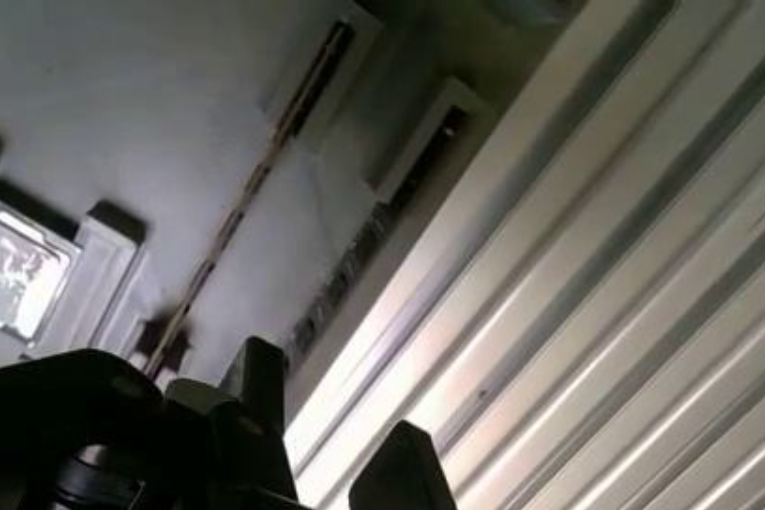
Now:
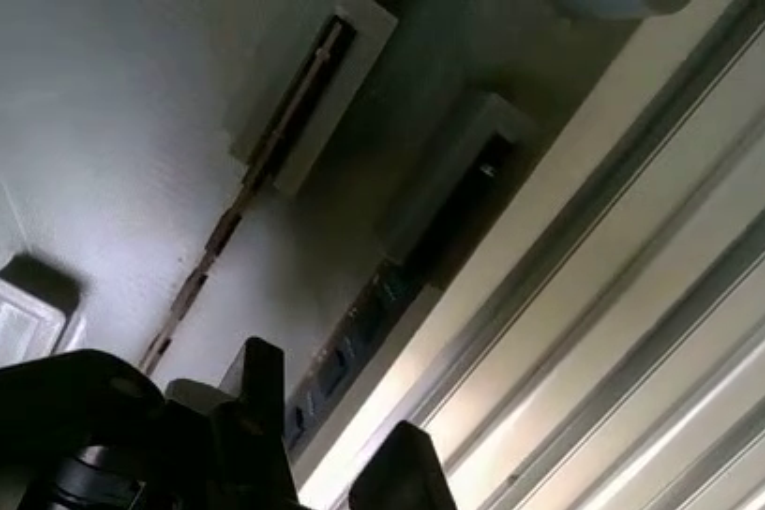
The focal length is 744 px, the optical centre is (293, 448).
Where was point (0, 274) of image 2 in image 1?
[89, 213]
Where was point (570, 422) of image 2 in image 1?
[526, 339]
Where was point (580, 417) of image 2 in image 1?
[533, 334]
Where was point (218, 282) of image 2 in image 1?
[252, 219]
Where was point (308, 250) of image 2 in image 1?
[319, 197]
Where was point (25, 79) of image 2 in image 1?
[111, 67]
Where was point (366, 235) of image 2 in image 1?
[363, 185]
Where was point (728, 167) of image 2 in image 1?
[639, 133]
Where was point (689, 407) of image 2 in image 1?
[620, 327]
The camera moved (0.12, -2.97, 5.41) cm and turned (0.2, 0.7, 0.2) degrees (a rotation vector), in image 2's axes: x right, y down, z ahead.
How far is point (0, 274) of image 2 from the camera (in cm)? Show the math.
Same point in image 1: (89, 213)
Lens distortion: small
Corrected for the turn = (89, 213) rotated by (-0.2, -0.7, -0.2) degrees = (79, 216)
Disparity in x = 79 − 0 = 79 px
Pixels from centre = 79 − 293 = -214 px
Depth = (focal length × move right − pixels from centre × move ahead) ÷ disparity = (744 × 0.12 − (-214) × 5.41) ÷ 79 = (89.28 − (-1157.74)) ÷ 79 = 1247.02 ÷ 79 = 15.8 cm
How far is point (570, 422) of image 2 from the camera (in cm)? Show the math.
Same point in image 1: (526, 339)
Lens distortion: small
Corrected for the turn = (526, 339) rotated by (-0.2, -0.7, -0.2) degrees = (516, 341)
Disparity in y = 341 − 422 = -81 px
Pixels from centre = 341 − 448 = -107 px
Depth = (focal length × move down − pixels from centre × move ahead) ÷ disparity = (744 × (-2.97) − (-107) × 5.41) ÷ (-81) = (-2209.68 − (-578.87)) ÷ (-81) = -1630.81 ÷ (-81) = 20.1 cm
